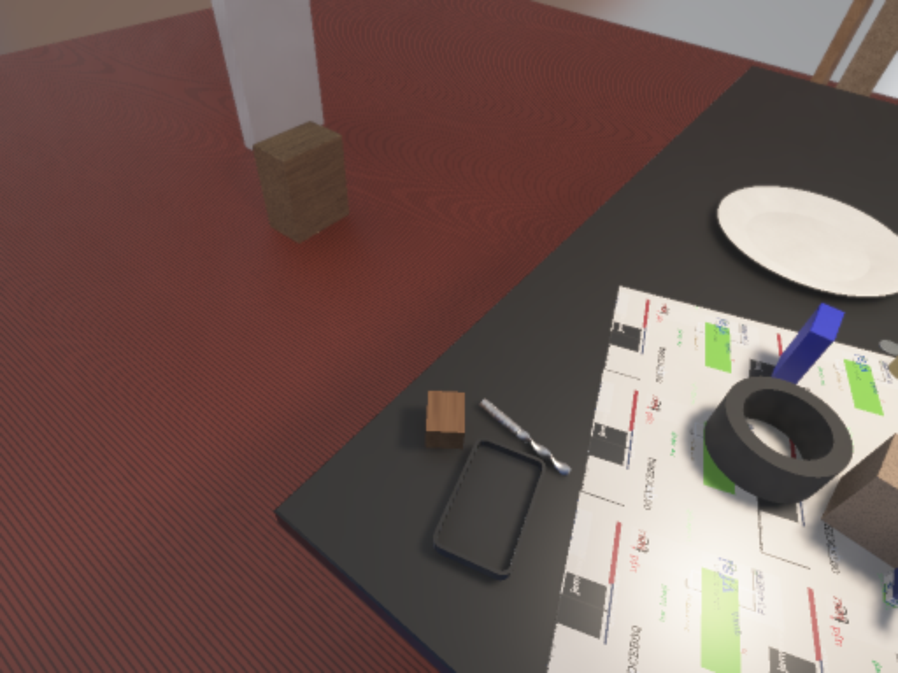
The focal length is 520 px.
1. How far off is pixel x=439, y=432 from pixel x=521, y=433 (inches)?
3.2
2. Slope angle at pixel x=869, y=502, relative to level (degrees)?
90
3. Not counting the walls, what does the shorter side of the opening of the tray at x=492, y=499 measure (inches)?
2.4
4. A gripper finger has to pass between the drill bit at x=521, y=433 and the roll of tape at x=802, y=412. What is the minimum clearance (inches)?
5.5
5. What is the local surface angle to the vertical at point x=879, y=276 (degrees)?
71
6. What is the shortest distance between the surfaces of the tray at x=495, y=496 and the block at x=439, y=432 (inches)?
0.4
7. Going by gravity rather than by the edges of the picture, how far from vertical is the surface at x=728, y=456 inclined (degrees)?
0
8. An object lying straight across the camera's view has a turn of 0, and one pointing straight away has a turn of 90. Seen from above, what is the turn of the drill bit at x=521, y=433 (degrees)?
45
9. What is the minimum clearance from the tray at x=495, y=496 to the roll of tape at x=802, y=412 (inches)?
6.5
